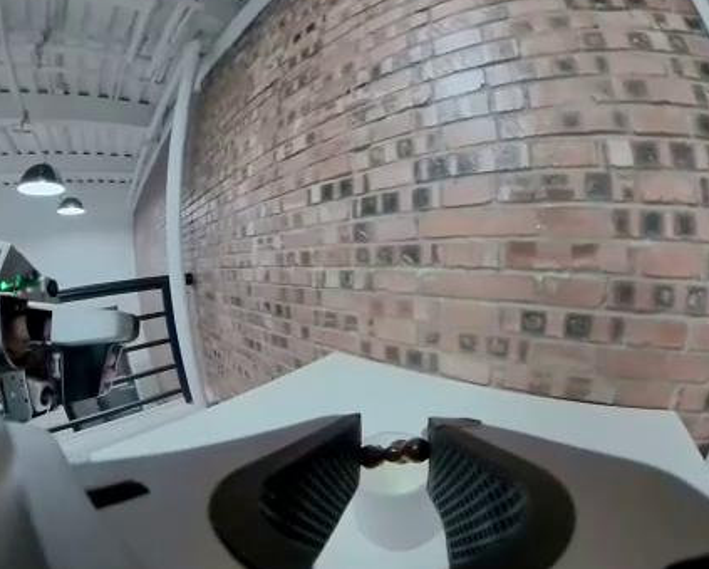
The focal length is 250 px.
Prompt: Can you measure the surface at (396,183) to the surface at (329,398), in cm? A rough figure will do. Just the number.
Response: 49

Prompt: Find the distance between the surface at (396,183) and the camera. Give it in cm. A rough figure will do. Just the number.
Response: 56

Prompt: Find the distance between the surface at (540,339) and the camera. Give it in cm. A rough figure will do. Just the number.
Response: 39

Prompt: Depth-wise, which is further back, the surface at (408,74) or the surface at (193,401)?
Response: surface at (193,401)

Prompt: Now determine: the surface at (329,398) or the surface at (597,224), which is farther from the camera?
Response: surface at (329,398)

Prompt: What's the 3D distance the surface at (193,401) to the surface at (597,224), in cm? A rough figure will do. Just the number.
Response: 211

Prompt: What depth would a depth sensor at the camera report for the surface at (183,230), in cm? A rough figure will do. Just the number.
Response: 177

